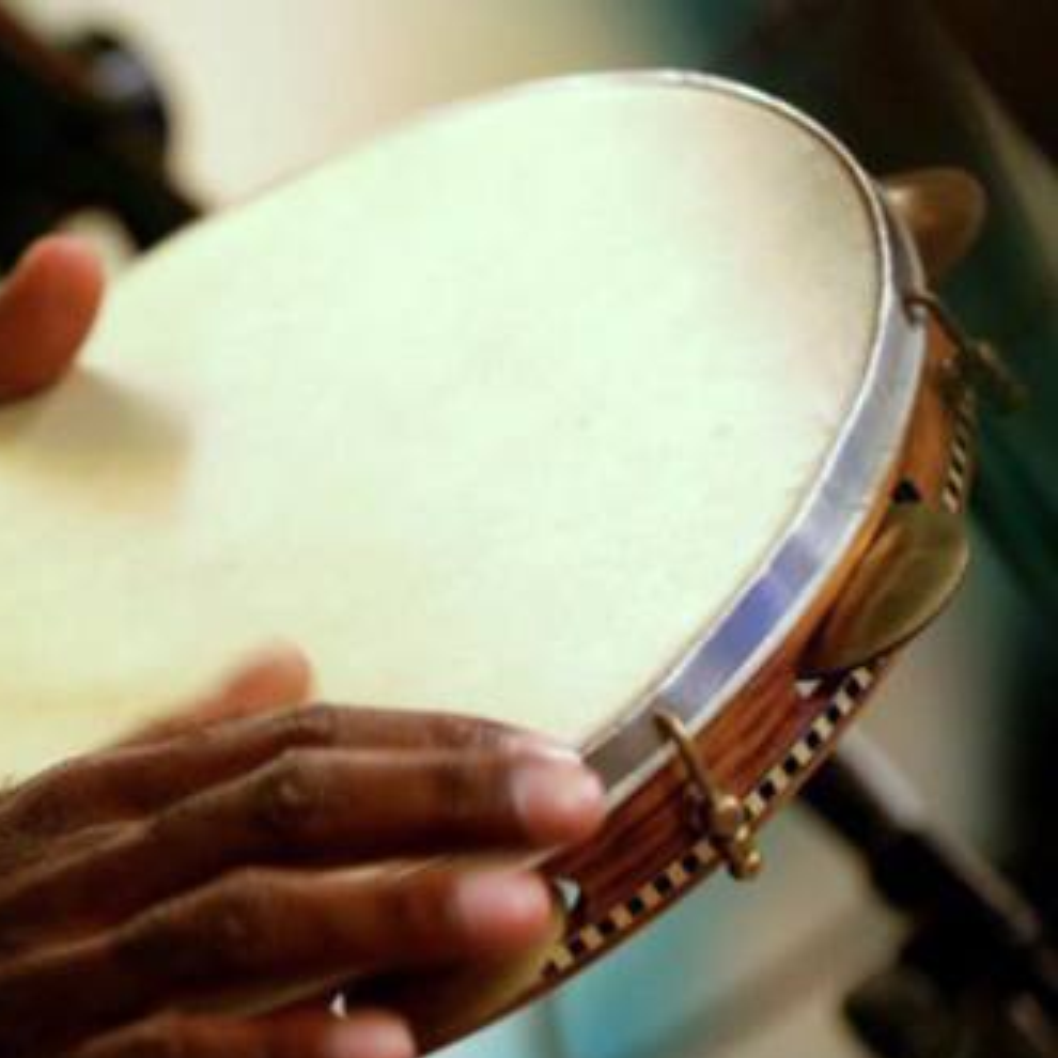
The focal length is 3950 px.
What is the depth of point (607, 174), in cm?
89.3
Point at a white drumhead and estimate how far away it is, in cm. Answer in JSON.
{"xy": [360, 453], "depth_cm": 87.2}
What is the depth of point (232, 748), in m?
0.72
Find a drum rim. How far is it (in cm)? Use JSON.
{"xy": [748, 607], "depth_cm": 75.2}
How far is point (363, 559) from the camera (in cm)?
84.1
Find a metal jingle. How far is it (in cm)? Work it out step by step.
Position in the image: (892, 588)
Endpoints: (819, 674), (953, 514)
Size in the image = √((953 - 819)² + (674 - 514)²) = 209 px
Actual size ≈ 4.0 cm
Distance from the camera = focal length · actual size / size in the image = 3950 · 4.0 / 209 = 75.6 cm
